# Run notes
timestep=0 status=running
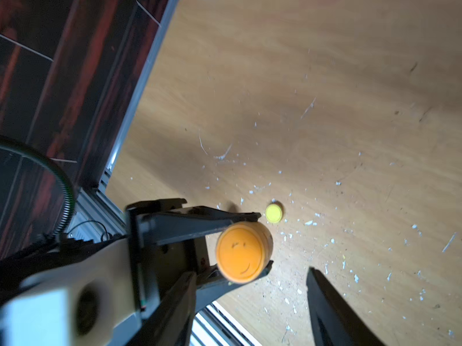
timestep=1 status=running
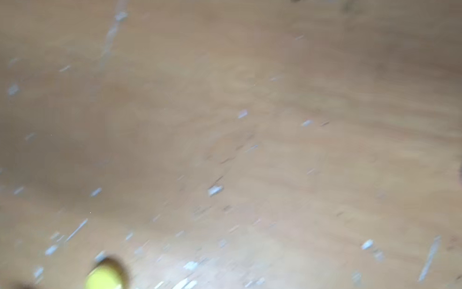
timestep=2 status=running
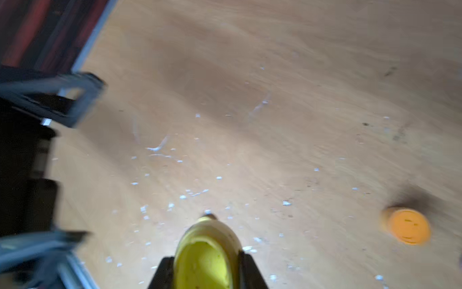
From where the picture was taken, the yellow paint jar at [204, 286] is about 85 mm away.
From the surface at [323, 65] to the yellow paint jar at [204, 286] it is 327 mm.
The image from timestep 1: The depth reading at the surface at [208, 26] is 236 mm.
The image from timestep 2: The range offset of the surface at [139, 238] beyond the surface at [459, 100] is 88 mm.
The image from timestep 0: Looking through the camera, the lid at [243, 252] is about 119 mm away.
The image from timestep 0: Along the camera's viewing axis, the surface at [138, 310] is 147 mm out.
